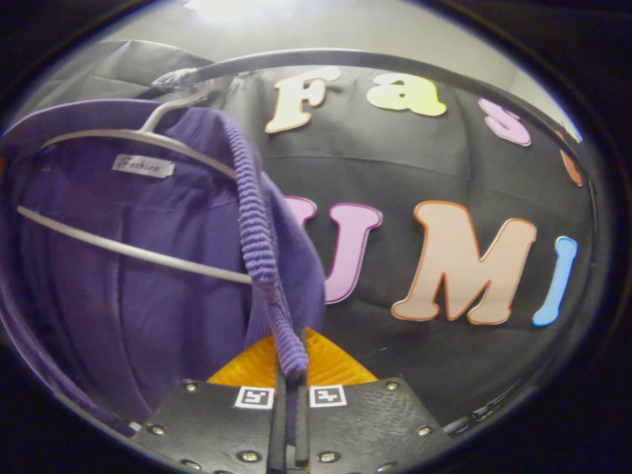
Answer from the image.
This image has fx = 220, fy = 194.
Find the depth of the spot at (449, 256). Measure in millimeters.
about 392 mm
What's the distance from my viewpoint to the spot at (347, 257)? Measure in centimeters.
about 48.3 cm
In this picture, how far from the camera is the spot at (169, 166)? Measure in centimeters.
about 12.2 cm
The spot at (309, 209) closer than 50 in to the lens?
yes
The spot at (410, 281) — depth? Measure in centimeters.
about 42.7 cm
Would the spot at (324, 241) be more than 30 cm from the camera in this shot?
yes
